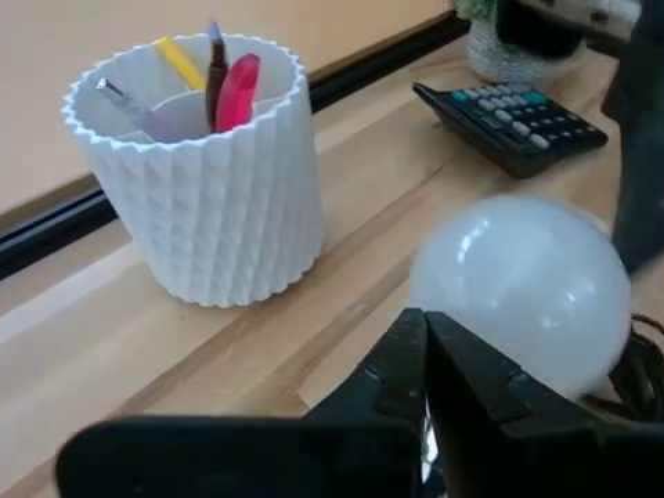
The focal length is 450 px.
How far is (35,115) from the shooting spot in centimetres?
45.5

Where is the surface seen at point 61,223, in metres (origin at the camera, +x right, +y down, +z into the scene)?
(-0.185, -0.017, 0.322)

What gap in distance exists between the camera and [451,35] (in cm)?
55.4

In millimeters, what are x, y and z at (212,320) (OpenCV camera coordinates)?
(-71, 43, 275)

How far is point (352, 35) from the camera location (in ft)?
1.88

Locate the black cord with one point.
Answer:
(653, 376)

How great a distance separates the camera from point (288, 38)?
571mm

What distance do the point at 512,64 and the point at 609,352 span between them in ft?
1.25

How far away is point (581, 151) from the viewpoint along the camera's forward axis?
14.25 inches

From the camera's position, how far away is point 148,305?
28.4 centimetres

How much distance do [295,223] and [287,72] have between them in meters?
0.08

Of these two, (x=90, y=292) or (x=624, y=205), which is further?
(x=90, y=292)

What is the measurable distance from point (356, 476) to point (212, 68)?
0.22 m

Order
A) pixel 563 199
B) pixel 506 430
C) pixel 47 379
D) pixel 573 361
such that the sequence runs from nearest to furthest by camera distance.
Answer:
pixel 506 430
pixel 573 361
pixel 47 379
pixel 563 199

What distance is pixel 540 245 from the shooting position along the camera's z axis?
11.7 cm

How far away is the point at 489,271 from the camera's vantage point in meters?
0.12

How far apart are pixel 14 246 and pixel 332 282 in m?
0.21

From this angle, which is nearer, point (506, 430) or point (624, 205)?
point (506, 430)
